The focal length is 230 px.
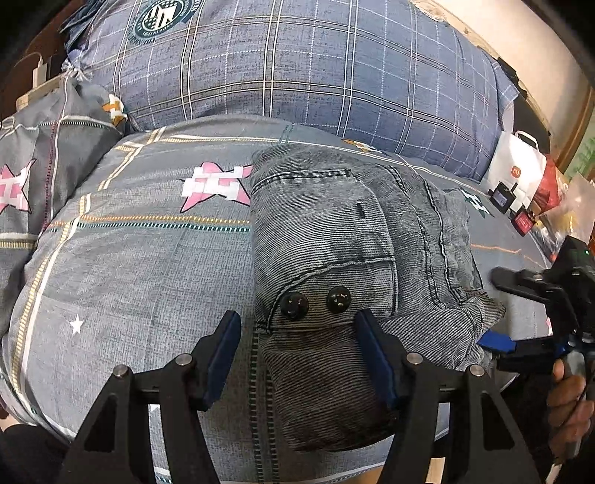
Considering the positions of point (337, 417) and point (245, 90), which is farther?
point (245, 90)

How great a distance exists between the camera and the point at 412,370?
0.217ft

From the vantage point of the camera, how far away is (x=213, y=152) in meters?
0.252

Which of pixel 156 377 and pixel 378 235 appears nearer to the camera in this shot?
pixel 156 377

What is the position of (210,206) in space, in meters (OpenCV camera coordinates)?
(-0.074, -0.042, 0.187)

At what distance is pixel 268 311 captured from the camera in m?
0.115

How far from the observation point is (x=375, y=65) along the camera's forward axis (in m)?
0.321

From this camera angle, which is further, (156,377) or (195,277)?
(195,277)

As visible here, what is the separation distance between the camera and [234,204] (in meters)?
0.194

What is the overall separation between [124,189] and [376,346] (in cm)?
26.1

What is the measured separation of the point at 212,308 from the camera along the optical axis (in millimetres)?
132

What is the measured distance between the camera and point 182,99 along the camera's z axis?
0.305 meters

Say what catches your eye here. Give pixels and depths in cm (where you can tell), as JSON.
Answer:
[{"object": "patterned grey bedsheet", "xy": [141, 268], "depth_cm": 13.7}, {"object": "white bag", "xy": [517, 168]}, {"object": "grey denim pants", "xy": [350, 261], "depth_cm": 11.7}, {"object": "charger", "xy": [39, 73]}, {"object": "blue plaid pillow", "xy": [298, 67], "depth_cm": 31.3}]

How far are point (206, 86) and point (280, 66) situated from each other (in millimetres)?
136

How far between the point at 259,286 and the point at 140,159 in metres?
0.253

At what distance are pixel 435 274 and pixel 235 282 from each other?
0.130 metres

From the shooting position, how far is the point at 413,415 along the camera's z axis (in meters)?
0.048

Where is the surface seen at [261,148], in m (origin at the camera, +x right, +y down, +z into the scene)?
(-0.044, -0.140, 0.278)
